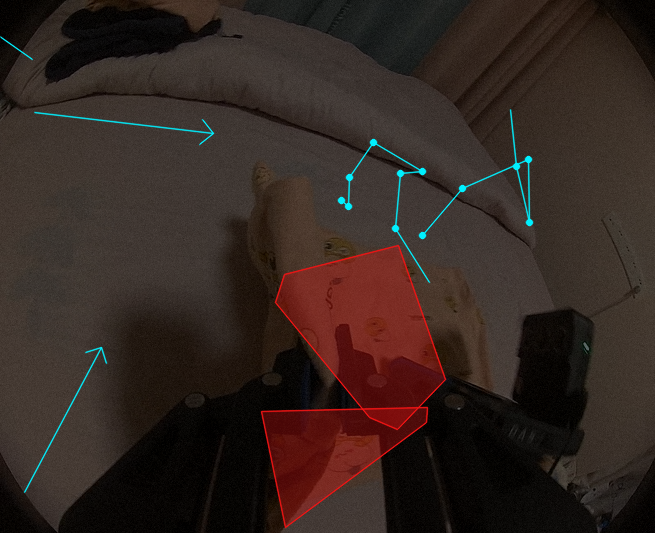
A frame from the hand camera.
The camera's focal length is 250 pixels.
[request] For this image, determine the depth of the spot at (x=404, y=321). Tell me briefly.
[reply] Around 22.9cm.
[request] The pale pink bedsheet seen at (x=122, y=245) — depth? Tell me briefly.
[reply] About 15.4cm.
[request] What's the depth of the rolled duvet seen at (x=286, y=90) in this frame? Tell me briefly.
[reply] 29.6cm.
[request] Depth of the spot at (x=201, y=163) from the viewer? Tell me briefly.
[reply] Somewhere near 23.2cm.
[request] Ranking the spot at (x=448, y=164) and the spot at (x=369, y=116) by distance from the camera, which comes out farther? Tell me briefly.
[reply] The spot at (x=448, y=164) is the more distant one.
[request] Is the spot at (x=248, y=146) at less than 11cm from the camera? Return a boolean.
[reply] false
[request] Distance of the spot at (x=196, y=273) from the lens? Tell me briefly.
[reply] I'd say 17.7cm.
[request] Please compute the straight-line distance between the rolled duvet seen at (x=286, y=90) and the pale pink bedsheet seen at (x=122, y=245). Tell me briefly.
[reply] ~29.9cm
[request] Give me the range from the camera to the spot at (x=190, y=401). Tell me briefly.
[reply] 6.3cm, roughly.
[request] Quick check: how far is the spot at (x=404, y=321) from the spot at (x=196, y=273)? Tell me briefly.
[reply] Around 18.8cm.
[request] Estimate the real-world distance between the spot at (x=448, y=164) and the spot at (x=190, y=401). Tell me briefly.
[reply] Close to 53.6cm.
